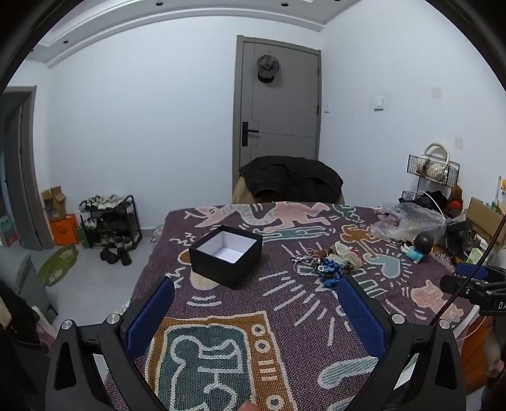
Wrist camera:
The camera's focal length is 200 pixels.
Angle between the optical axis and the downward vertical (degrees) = 70
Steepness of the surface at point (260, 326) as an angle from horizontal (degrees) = 0
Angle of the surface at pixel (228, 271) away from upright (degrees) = 2
